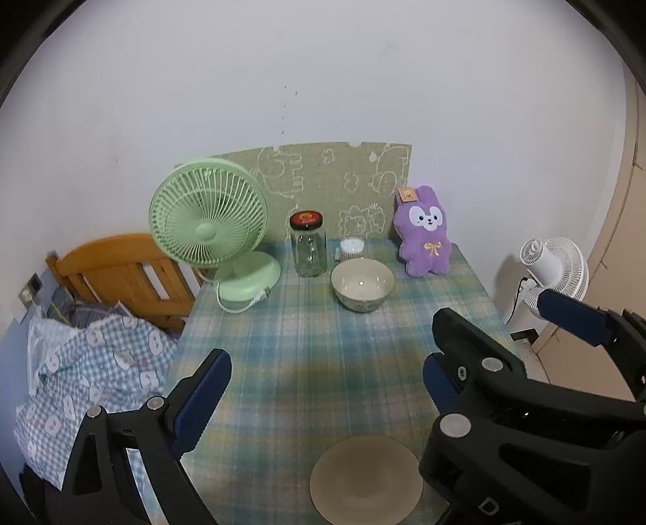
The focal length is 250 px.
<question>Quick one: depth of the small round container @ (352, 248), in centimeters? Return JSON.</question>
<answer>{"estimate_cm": 54.2}</answer>
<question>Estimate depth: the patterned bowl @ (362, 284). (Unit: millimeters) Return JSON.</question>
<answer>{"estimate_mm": 512}</answer>
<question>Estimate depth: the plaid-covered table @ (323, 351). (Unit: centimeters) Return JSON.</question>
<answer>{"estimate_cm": 43.2}</answer>
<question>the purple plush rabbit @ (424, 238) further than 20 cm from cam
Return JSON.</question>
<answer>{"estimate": true}</answer>
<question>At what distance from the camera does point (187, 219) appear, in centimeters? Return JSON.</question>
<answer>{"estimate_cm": 33.8}</answer>
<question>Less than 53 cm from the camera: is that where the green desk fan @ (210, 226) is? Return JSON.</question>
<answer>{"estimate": true}</answer>
